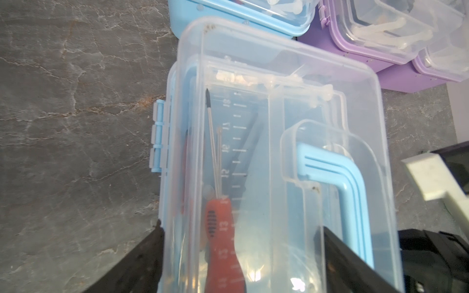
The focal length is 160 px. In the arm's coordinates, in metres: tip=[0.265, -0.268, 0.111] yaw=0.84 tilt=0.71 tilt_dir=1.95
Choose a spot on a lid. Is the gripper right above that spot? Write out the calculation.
Lid: at (393, 27)
Spot straight below the gripper: (204, 206)
Error right in the picture ~ 0.203 m
Error up in the picture ~ 0.195 m
Picture right, in the arm's axes = (cos(yaw), sin(yaw)) = (cos(0.84), sin(0.84)) = (0.667, 0.745)
Picture up, in the arm's axes = (-sin(yaw), cos(yaw)) = (-0.745, 0.667)
Move = error right * picture right + error up * picture up = 0.203 * (0.667, 0.745) + 0.195 * (-0.745, 0.667) = (-0.010, 0.281) m
Goal = tip + move = (0.265, -0.268) + (-0.010, 0.281) = (0.255, 0.013) m
Length of the move = sqrt((-0.010)**2 + 0.281**2) = 0.281 m
Lined up (within 0.02 m)? 0.281 >= 0.02, so no
